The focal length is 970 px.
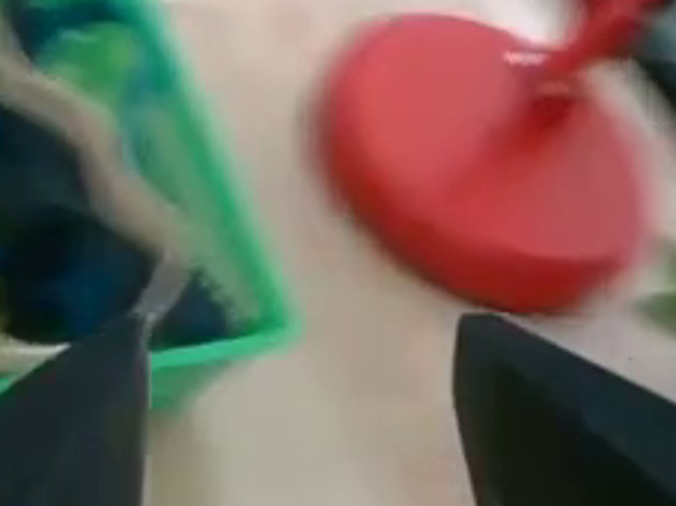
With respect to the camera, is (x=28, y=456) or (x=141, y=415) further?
(x=141, y=415)

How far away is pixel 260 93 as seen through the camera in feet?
1.318

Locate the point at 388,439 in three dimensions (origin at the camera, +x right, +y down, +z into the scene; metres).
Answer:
(0.015, 0.061, 0.328)

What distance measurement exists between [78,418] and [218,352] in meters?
0.177

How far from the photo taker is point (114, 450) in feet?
0.278

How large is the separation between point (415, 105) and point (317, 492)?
0.537ft

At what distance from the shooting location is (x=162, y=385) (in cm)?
26.3

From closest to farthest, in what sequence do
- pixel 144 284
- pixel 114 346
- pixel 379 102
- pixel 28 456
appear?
pixel 28 456 → pixel 114 346 → pixel 144 284 → pixel 379 102

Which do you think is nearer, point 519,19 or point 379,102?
point 379,102

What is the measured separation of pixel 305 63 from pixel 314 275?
0.377ft

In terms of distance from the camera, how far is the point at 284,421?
31.5 centimetres

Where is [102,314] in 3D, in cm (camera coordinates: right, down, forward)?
(-6.5, 1.7, 25.9)

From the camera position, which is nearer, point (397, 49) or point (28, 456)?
point (28, 456)

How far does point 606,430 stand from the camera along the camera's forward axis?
79 mm

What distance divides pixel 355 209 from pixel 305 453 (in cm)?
10.2

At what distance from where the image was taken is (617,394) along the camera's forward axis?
8.7 centimetres

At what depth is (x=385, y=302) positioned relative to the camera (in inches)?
14.27

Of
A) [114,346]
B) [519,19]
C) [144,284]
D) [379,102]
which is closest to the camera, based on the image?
[114,346]

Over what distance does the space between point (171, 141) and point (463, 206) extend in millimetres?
120

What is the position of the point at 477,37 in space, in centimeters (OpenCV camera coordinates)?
(6.1, -9.7, 43.6)

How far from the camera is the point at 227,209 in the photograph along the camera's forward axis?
28.0 cm

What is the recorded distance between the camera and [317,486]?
306mm

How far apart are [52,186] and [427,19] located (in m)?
0.222
